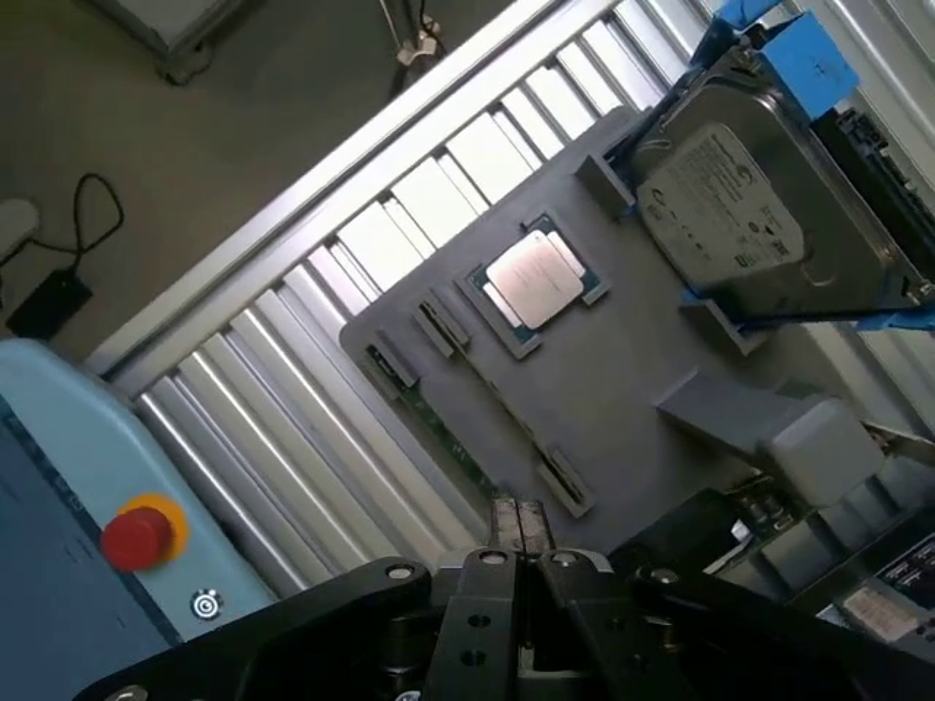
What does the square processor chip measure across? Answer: Approx. 48 mm
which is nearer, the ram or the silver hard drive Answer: The silver hard drive
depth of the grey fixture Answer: Approx. 323 mm
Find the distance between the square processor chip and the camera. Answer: Approx. 305 mm
